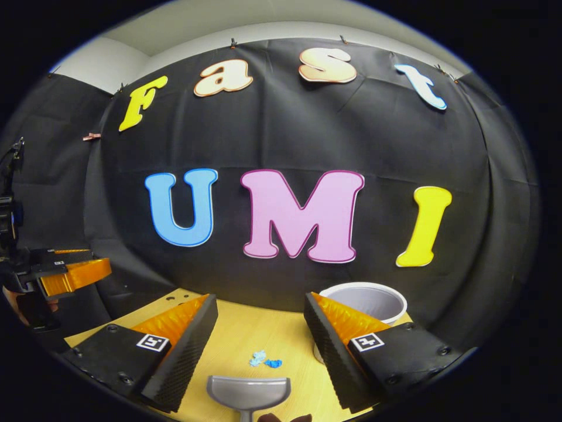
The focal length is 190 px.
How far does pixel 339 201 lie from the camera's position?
50.3cm

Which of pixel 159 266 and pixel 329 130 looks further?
pixel 159 266

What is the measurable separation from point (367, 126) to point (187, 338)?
0.616m

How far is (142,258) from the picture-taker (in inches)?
25.97

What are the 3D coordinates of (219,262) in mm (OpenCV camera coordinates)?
(-216, 209, 621)

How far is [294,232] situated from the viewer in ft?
1.780

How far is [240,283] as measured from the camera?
2.073 ft

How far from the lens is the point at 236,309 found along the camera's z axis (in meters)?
0.652

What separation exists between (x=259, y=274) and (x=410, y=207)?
1.798 ft

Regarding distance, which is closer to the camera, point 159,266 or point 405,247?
point 405,247

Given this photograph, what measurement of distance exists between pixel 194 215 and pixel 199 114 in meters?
0.406

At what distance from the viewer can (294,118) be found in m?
0.493

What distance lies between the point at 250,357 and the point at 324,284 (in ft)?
1.167

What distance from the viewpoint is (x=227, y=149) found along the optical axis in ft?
1.752

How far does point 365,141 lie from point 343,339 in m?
0.542

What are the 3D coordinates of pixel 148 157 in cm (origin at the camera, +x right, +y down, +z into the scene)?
(-49.4, -23.7, 55.7)

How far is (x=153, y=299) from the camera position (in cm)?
62.7

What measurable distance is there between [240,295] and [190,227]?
0.352 metres

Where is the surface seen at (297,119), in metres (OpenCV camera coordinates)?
(0.055, -0.304, 0.492)

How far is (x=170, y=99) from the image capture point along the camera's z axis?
0.505m
